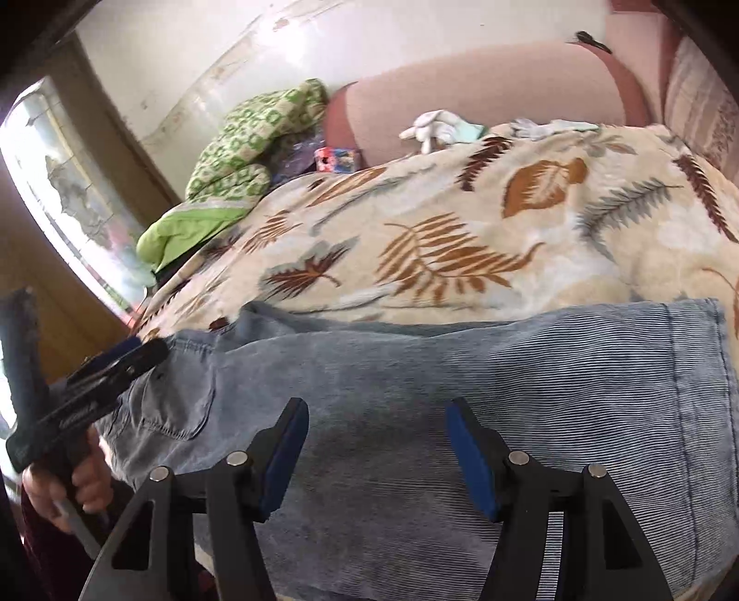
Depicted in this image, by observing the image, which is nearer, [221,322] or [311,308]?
[311,308]

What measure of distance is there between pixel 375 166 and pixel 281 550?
635 millimetres

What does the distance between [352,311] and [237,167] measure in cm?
61.1

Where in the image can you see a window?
(69, 185)

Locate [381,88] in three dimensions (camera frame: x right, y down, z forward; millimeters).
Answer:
(15, -524, 465)

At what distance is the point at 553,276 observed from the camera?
0.163 meters

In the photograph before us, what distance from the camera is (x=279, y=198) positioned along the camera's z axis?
0.594 metres

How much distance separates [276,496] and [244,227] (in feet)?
2.171

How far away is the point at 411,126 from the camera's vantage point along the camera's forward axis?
0.481m

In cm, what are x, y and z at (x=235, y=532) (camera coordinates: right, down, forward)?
(-3.1, 4.6, 4.6)

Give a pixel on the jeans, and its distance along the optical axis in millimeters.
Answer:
(554,370), 113 millimeters

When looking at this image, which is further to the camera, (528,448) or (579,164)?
(579,164)

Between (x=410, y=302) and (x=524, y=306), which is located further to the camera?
(x=410, y=302)

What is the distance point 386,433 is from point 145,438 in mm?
274

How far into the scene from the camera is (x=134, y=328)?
558 millimetres

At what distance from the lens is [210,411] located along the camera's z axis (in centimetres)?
22.2

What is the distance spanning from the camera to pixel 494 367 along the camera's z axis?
0.129 m

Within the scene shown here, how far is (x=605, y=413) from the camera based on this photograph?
0.331ft

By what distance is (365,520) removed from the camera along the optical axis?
0.407 ft
